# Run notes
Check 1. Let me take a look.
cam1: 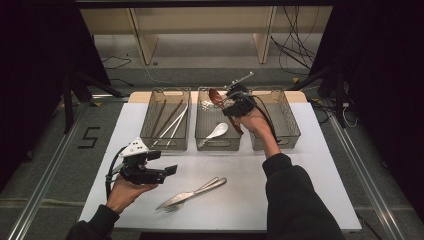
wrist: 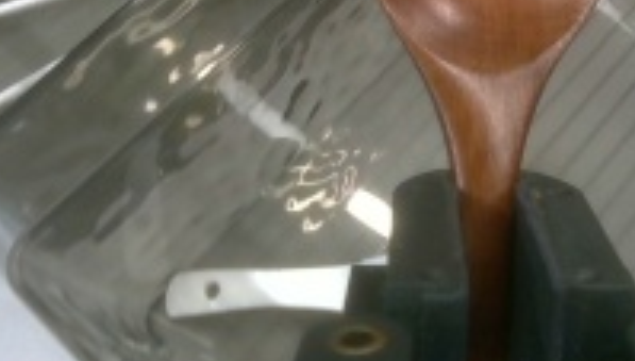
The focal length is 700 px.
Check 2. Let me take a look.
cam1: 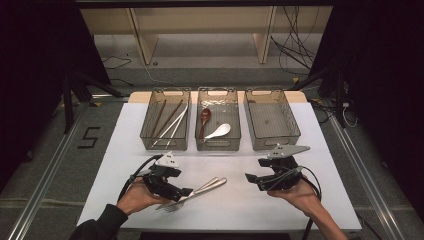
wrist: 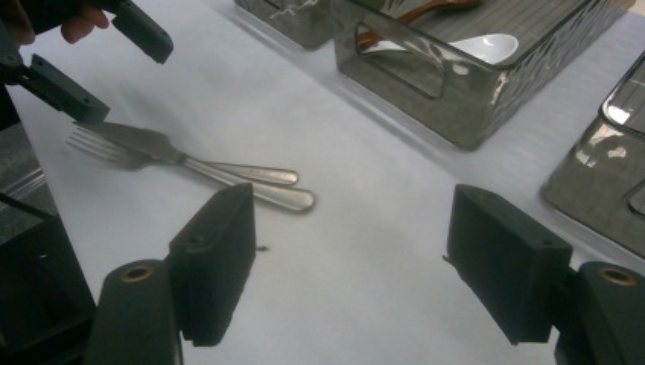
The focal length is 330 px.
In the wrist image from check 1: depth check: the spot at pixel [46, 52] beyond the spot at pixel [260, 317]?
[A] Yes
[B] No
[A] Yes
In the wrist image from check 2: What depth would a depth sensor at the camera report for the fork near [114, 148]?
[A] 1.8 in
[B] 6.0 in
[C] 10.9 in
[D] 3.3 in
[C] 10.9 in
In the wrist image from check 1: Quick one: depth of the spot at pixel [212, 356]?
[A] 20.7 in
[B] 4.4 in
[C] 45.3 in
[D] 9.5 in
[D] 9.5 in
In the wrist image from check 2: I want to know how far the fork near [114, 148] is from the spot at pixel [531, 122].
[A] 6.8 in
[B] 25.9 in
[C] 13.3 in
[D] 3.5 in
[C] 13.3 in
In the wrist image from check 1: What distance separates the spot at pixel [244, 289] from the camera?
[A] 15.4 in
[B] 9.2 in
[B] 9.2 in
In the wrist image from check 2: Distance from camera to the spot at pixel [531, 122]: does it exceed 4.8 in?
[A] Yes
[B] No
[A] Yes
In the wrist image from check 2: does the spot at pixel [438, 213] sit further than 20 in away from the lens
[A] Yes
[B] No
[B] No
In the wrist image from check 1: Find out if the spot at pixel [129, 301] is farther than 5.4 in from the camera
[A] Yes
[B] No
[A] Yes
